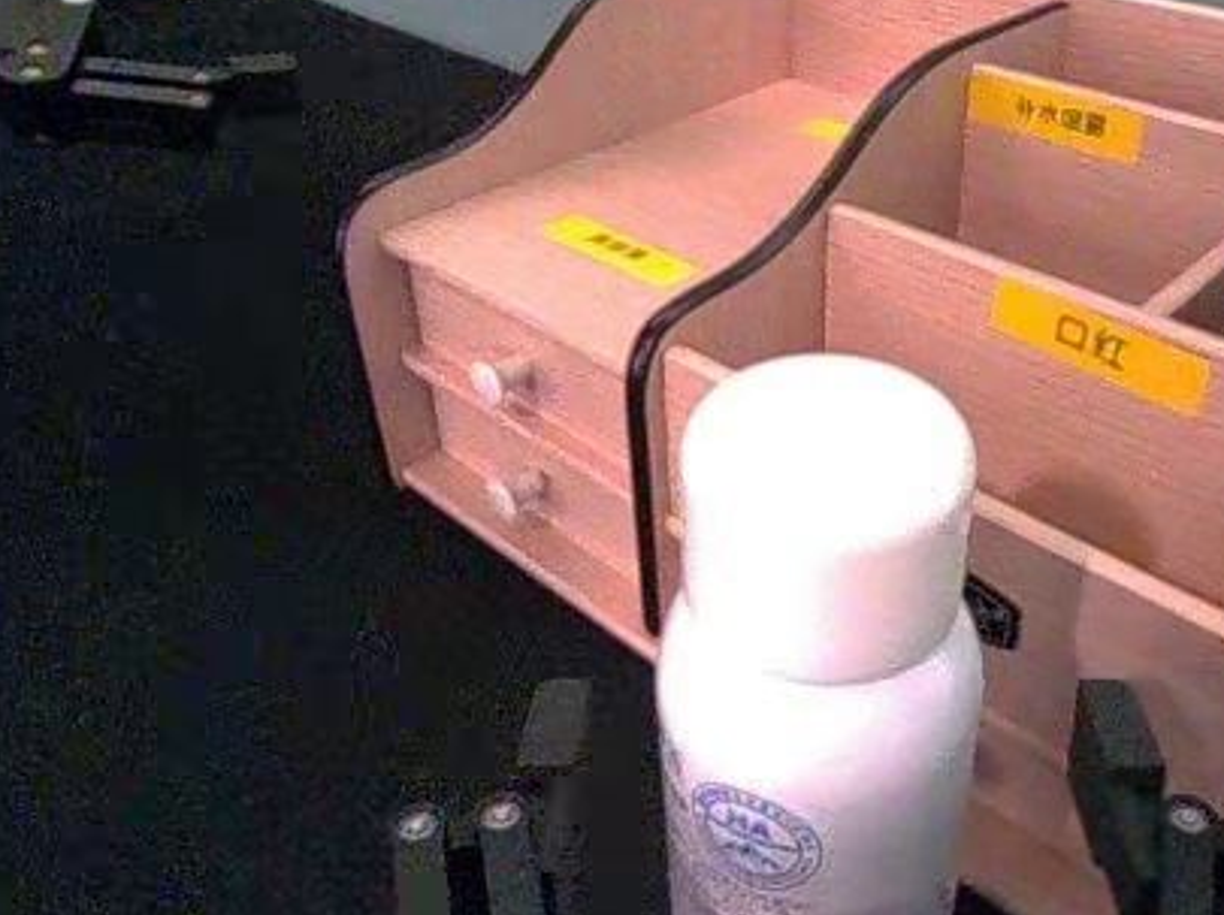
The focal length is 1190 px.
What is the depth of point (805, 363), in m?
0.15
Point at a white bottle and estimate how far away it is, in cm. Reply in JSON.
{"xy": [823, 650], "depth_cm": 13.6}
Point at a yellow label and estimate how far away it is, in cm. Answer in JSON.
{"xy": [1165, 372], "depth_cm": 24.2}
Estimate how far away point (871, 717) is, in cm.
14.1
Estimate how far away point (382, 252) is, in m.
0.32
